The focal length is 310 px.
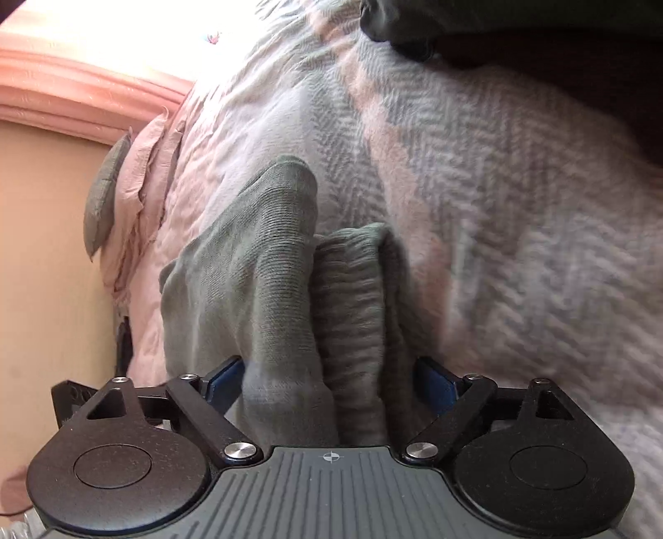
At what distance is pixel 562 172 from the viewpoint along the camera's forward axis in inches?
3.43

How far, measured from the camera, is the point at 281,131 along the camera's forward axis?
251mm

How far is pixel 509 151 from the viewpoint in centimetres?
10.5

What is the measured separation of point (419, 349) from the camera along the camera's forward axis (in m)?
0.132

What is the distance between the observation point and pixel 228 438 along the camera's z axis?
0.061m

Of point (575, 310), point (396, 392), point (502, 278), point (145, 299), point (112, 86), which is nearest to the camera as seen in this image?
point (575, 310)

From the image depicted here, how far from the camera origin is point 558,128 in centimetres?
8.7

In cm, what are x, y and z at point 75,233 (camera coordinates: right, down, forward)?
(-156.6, -34.3, 136.1)

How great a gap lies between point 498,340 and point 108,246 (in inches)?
51.70

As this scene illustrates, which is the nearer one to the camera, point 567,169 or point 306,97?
point 567,169

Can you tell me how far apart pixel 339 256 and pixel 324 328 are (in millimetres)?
31

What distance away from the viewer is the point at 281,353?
108mm

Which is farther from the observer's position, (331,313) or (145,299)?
(145,299)

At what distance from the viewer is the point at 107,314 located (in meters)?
1.213

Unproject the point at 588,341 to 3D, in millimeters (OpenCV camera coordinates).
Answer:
(80, 16, 72)

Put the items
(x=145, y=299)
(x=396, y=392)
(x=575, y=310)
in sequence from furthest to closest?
(x=145, y=299), (x=396, y=392), (x=575, y=310)

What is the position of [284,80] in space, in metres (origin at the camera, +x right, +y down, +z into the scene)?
(-0.060, -0.261, 0.318)

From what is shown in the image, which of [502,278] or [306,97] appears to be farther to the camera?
[306,97]

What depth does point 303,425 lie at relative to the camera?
96mm

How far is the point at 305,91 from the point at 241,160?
108 mm

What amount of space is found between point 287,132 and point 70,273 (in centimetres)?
177.8

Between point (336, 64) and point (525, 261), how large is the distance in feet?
0.840
